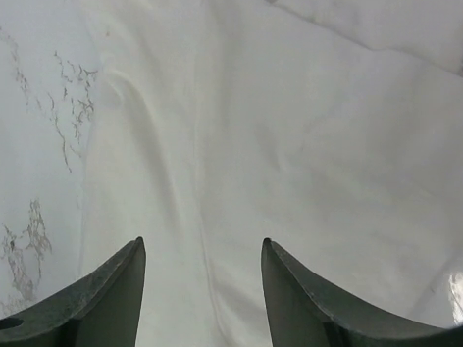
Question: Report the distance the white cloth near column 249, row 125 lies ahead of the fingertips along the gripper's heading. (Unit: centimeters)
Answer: 10.4

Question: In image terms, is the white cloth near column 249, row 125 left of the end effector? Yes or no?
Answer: no

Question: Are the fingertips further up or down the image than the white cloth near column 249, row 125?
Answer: down

